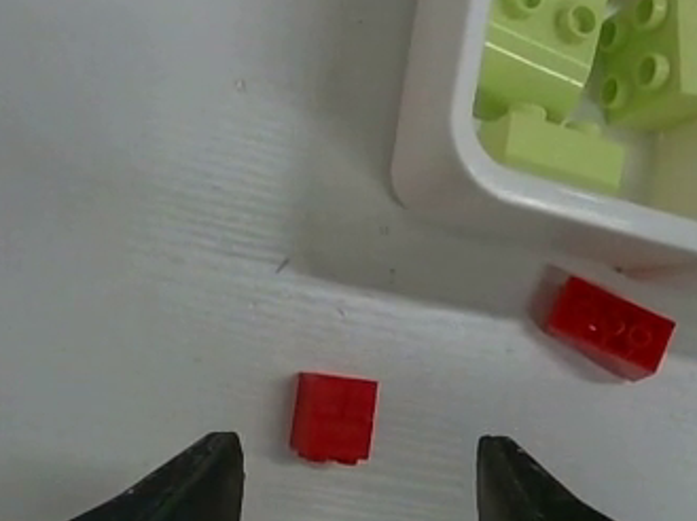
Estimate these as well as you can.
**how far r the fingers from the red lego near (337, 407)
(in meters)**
roughly 0.048 metres

